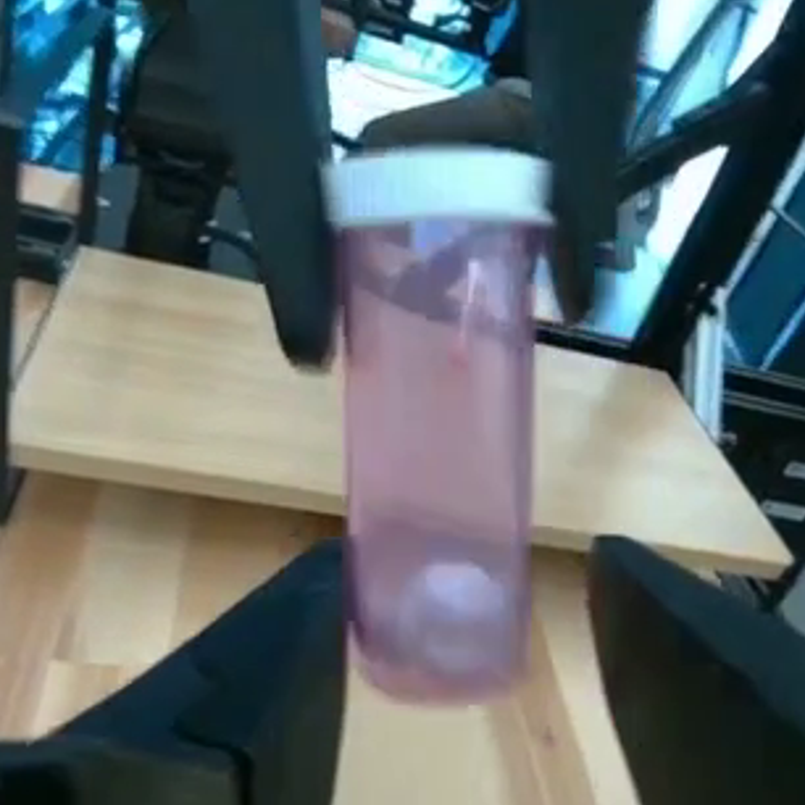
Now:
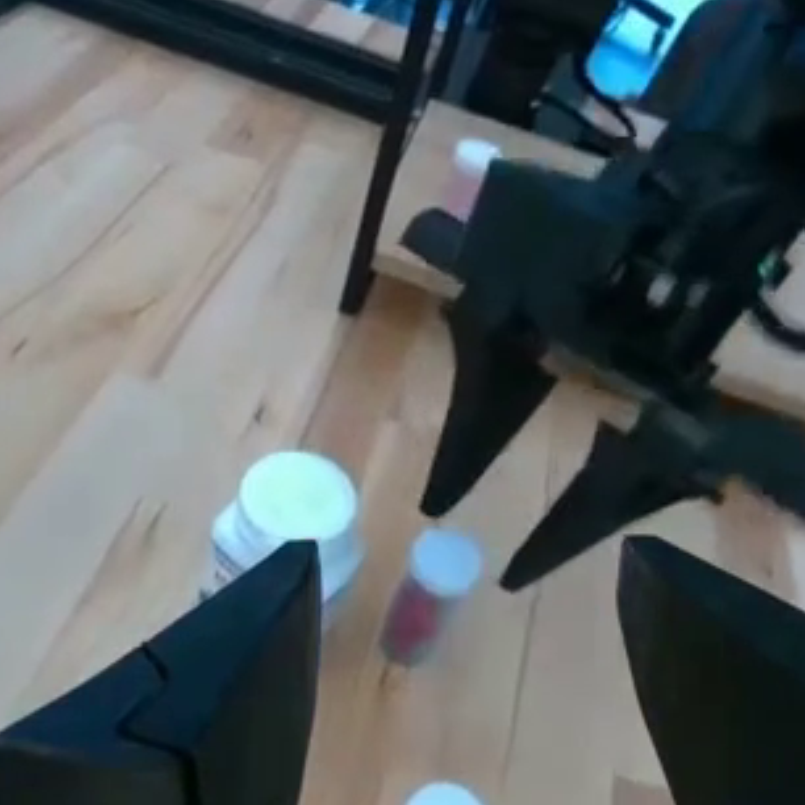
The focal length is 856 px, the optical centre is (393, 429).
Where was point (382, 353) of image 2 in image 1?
[43, 565]
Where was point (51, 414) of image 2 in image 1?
out of view
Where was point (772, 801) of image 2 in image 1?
on the gripper
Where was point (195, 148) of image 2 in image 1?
out of view
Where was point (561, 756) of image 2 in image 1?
out of view
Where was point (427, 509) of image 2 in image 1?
out of view
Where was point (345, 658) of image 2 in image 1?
out of view
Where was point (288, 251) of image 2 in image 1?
out of view
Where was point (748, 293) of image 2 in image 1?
moved
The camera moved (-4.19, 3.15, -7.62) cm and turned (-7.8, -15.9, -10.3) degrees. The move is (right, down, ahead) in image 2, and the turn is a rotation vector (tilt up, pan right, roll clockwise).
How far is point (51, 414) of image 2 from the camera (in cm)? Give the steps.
Match in image 1: out of view, so can't triangulate
Estimated depth ≈ 38.3 cm
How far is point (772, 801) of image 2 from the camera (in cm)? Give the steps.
Match in image 1: it moves with the camera, so can't triangulate
Estimated depth ≈ 7.1 cm
